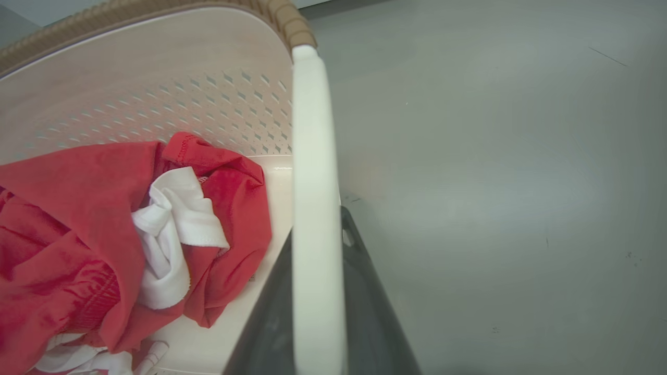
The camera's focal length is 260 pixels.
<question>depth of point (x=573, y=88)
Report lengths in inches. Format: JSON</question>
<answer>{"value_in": 12.2}</answer>
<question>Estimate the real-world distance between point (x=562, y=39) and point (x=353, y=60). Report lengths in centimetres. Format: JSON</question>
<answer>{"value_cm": 27.6}</answer>
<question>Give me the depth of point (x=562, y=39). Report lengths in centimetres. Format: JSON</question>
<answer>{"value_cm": 32.2}</answer>
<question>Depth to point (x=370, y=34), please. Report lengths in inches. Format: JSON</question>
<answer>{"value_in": 15.1}</answer>
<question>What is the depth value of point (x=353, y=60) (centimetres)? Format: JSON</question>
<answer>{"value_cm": 37.7}</answer>
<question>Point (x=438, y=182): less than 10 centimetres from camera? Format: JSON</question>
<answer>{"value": false}</answer>
